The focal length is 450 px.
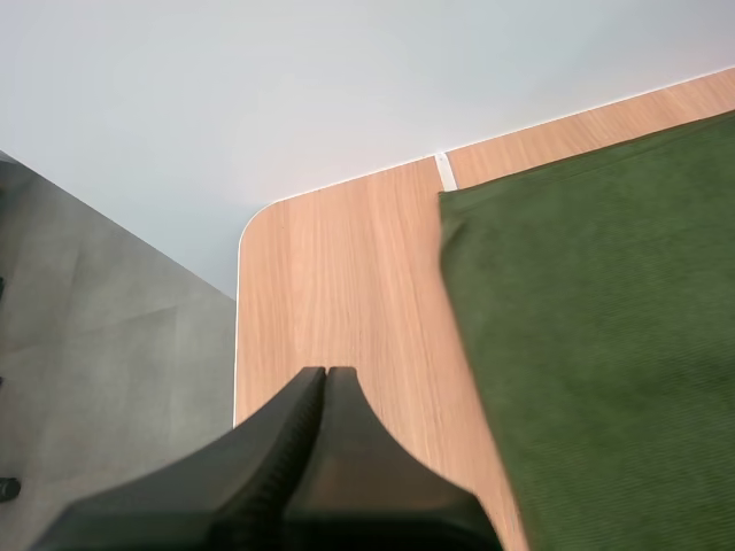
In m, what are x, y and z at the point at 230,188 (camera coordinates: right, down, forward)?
(-0.144, -0.084, 0.442)

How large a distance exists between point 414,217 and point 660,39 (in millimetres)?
242

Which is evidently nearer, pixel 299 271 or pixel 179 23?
pixel 179 23

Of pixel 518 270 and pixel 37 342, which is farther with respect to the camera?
pixel 37 342

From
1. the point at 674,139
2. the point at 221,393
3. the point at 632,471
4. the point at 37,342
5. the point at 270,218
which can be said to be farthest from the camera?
the point at 37,342

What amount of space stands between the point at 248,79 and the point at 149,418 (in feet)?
4.024

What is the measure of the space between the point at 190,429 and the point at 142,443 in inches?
6.01

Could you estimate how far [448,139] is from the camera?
0.420m

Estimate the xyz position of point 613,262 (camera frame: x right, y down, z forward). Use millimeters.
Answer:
(179, -8, 333)

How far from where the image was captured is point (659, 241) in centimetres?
33.0

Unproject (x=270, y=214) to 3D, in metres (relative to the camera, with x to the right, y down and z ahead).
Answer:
(-0.108, -0.061, 0.462)

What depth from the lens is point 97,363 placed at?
4.663 ft

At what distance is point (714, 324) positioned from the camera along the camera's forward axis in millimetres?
295

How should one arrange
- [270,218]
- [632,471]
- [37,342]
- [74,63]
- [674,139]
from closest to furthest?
[632,471] < [74,63] < [674,139] < [270,218] < [37,342]

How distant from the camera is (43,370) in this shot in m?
1.467

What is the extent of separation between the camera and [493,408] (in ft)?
1.030

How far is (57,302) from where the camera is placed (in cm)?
160.1

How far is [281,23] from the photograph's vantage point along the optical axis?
30.3 cm

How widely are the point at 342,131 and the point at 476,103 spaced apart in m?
0.119

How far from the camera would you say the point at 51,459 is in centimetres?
129.9

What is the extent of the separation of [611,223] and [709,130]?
115 mm

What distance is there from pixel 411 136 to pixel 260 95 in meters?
0.139

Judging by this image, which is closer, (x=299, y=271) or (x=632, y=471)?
(x=632, y=471)
